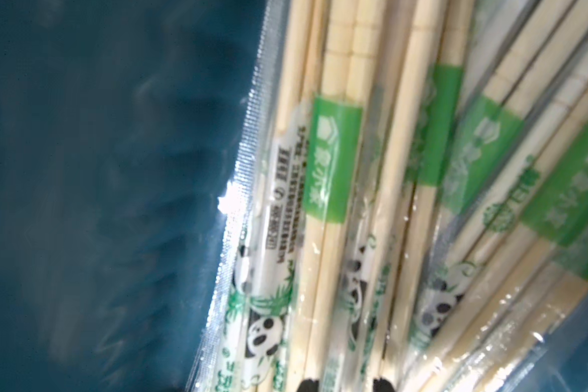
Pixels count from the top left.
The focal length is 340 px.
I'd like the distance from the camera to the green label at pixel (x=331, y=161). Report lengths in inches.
3.0 in
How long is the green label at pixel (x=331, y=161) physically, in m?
0.026 m
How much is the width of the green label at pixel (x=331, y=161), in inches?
0.4 in
